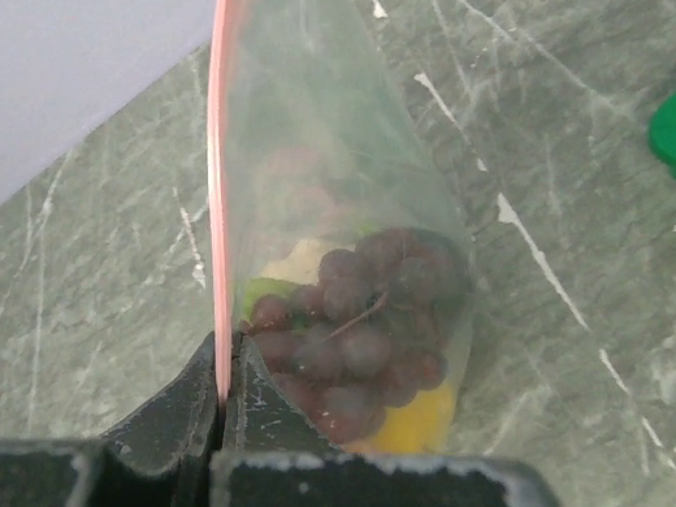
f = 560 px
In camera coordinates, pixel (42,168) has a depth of 562 millimetres.
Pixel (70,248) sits 517 millimetres from the camera.
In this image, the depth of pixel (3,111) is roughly 489 millimetres.
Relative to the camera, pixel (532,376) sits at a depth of 355 millimetres.
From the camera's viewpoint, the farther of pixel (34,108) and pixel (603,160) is pixel (34,108).
